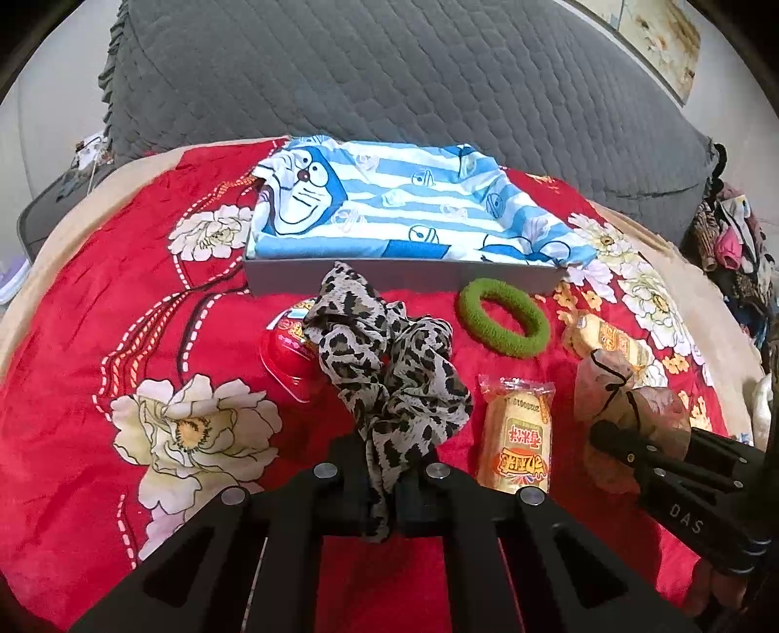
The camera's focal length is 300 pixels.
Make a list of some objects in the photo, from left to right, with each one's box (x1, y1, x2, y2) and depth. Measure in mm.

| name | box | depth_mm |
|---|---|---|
| gray box | [244, 253, 565, 296] | 217 |
| blue striped cloth | [247, 136, 596, 266] | 328 |
| green fuzzy ring | [458, 278, 550, 358] | 222 |
| packaged rice cracker | [477, 374, 555, 494] | 145 |

